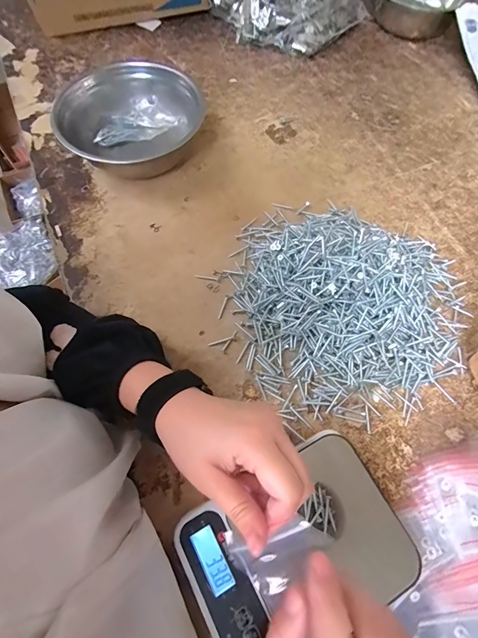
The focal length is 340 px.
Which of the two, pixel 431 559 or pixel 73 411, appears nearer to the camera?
pixel 73 411

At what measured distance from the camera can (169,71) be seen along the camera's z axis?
19.96 inches

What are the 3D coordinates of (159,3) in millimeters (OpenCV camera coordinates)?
(-154, -606, 653)

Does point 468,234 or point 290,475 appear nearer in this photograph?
point 290,475

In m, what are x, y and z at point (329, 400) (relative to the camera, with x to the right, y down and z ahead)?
(0.102, 0.092, 0.381)

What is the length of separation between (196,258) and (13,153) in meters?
1.319

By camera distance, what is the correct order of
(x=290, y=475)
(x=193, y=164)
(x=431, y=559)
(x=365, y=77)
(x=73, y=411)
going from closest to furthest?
(x=290, y=475) < (x=73, y=411) < (x=431, y=559) < (x=193, y=164) < (x=365, y=77)

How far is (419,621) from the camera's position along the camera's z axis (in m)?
0.305

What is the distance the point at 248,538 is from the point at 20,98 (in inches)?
27.62

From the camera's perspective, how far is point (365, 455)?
1.202ft

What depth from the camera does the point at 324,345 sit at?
1.295 ft

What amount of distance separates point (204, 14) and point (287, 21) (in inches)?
7.72

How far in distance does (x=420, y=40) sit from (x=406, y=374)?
0.685 meters

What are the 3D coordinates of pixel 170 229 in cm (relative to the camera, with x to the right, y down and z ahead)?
(-9.5, -12.4, 47.2)

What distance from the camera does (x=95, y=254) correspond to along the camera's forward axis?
0.447 metres

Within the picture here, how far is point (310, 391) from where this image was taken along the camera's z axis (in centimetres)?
38.7

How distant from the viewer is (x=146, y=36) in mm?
642

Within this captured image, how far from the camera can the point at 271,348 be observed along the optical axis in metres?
0.405

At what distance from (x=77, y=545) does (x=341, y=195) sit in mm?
505

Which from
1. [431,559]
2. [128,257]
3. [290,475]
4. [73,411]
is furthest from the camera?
[128,257]

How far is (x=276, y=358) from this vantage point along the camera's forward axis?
1.311ft

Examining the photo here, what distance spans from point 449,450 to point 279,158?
1.502 feet

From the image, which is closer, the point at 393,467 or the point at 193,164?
the point at 393,467
